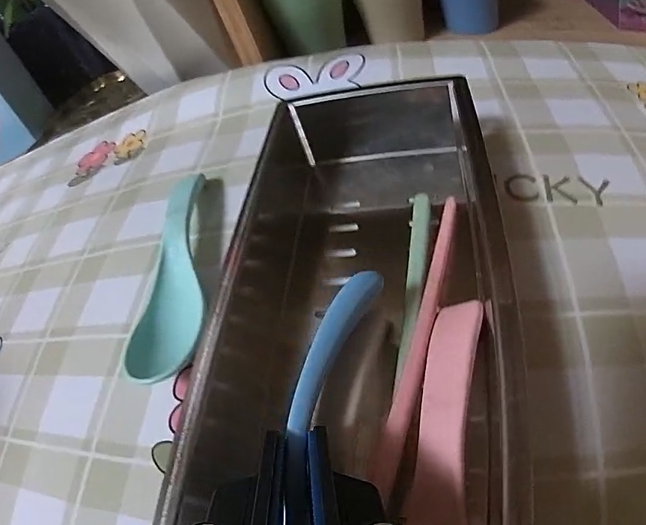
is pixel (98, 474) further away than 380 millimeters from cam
no

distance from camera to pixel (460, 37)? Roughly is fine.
~390 millimeters

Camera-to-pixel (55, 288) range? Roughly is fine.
~252 millimeters

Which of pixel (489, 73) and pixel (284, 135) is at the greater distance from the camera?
pixel (489, 73)

